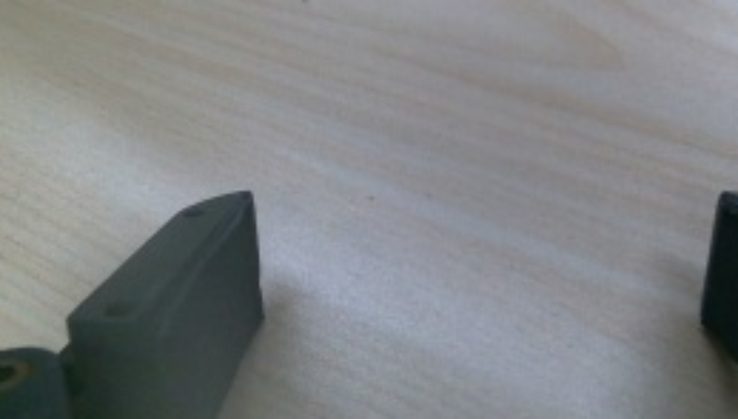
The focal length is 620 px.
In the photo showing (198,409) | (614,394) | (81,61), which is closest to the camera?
(198,409)

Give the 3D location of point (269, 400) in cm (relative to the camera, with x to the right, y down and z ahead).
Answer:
(-1.6, 3.0, 10.1)

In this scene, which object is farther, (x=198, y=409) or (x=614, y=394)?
(x=614, y=394)

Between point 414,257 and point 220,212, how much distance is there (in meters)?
0.038

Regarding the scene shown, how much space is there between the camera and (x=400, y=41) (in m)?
0.133

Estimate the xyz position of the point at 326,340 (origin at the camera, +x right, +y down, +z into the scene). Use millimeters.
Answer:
(-7, 22, 105)

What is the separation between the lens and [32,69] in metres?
0.138

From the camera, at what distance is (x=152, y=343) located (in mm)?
64

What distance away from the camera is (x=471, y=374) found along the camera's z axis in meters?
0.100

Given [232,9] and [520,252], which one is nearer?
[520,252]

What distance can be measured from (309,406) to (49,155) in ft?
0.239

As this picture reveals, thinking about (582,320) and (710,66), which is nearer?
(582,320)

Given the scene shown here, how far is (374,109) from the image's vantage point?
12.6 centimetres

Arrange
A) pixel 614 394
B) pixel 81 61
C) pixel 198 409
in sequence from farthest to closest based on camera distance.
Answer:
1. pixel 81 61
2. pixel 614 394
3. pixel 198 409

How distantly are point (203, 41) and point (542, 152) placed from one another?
77 millimetres

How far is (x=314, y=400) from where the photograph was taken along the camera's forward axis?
0.329 feet

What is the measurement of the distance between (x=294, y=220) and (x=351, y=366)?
29mm

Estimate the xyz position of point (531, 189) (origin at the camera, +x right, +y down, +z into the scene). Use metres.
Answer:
(0.031, -0.004, 0.114)

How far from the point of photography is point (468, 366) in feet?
0.329

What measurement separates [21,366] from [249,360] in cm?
4.4

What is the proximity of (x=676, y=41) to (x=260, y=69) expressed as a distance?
3.53 inches

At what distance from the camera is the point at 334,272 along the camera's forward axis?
4.34 inches

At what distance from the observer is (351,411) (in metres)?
0.099
